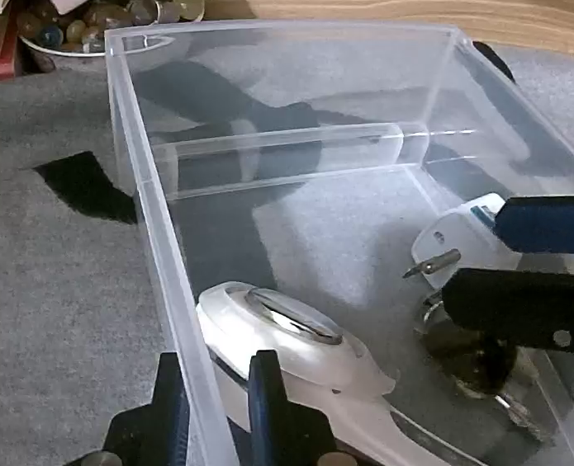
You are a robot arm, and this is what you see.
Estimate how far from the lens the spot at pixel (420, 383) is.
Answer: Roughly 178 mm from the viewpoint.
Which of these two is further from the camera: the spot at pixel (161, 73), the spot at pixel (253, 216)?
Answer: My answer is the spot at pixel (253, 216).
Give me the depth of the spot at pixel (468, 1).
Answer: 388 mm from the camera.
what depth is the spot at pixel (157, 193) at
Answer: It's 121 mm away.
